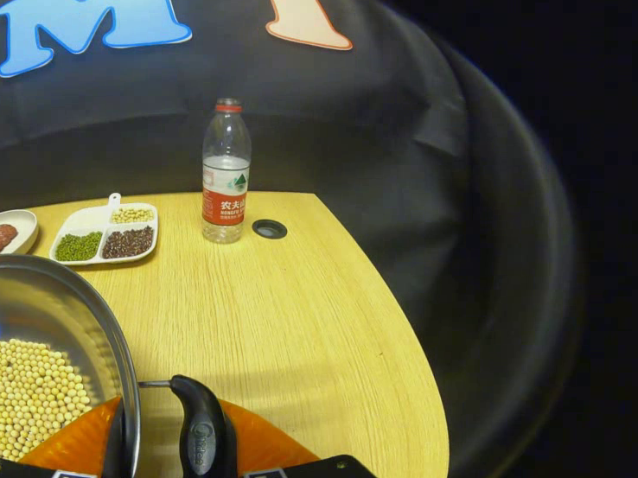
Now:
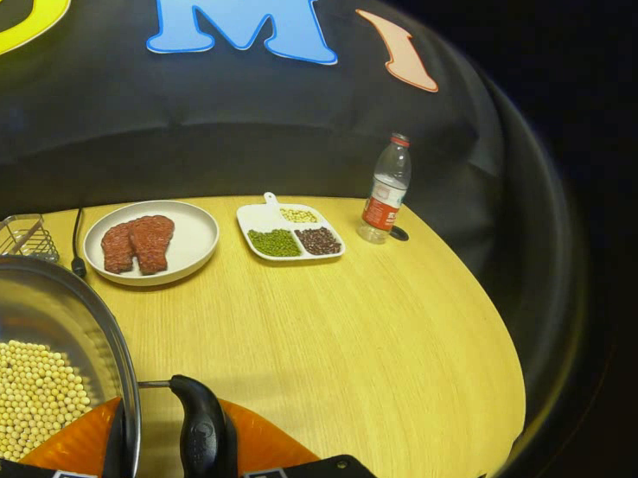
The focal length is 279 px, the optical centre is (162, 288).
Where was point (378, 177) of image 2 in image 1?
[206, 159]
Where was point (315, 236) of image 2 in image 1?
[131, 237]
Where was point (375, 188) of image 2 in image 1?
[203, 174]
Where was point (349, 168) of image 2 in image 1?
hidden
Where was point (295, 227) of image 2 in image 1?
[115, 229]
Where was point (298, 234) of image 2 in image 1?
[112, 236]
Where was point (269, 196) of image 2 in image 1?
[113, 197]
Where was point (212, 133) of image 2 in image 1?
[55, 142]
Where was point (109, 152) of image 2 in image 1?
out of view
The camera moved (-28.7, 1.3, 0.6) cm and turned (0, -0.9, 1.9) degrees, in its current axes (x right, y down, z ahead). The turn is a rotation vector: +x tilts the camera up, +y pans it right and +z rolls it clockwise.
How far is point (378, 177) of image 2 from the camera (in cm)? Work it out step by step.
Match in image 1: (206, 159)
Lens distortion: too large to triangulate
Estimated depth ≈ 30.8 cm
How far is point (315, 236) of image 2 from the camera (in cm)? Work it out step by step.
Match in image 1: (131, 237)
Lens distortion: too large to triangulate
Estimated depth ≈ 38.8 cm
